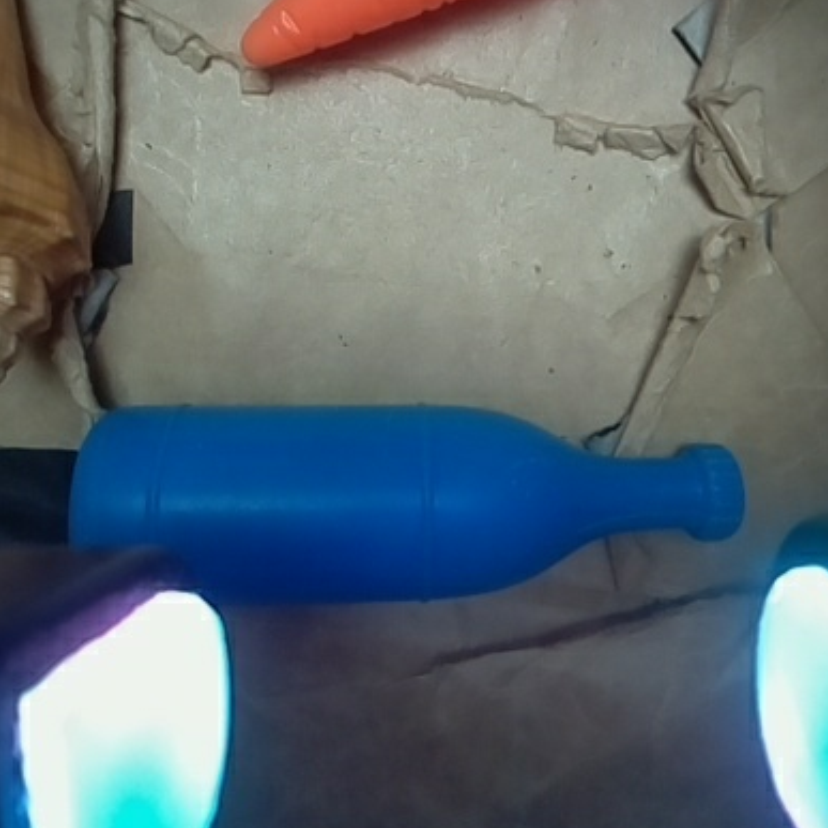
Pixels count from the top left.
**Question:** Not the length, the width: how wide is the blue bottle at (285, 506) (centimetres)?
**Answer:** Around 3.0cm.

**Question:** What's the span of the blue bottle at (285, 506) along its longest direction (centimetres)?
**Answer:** Around 11.0cm.

